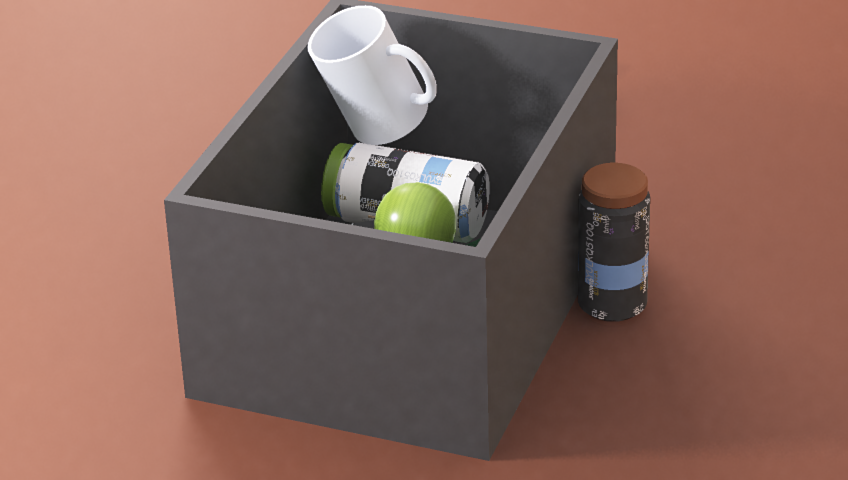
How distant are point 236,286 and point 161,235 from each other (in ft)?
1.138

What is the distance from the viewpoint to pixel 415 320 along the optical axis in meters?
2.031

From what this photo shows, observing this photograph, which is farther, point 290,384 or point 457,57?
point 457,57

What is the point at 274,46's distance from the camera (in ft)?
8.983

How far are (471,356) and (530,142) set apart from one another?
1.292 ft

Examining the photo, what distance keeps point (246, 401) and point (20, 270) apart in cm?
34.3

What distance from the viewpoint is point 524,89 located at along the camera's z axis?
91.78 inches

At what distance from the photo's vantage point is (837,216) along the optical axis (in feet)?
7.883

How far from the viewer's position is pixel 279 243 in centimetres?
203.8

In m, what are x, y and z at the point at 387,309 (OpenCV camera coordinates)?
(-0.032, 0.061, 2.035)

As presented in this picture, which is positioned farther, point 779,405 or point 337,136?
point 337,136

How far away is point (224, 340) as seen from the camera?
2.123 metres

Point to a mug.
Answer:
[371,75]

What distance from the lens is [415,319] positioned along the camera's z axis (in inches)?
79.92

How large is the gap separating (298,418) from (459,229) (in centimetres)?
25.8

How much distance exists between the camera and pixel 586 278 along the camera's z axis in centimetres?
224.1

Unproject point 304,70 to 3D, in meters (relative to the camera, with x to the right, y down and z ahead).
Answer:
(-0.117, -0.167, 2.290)
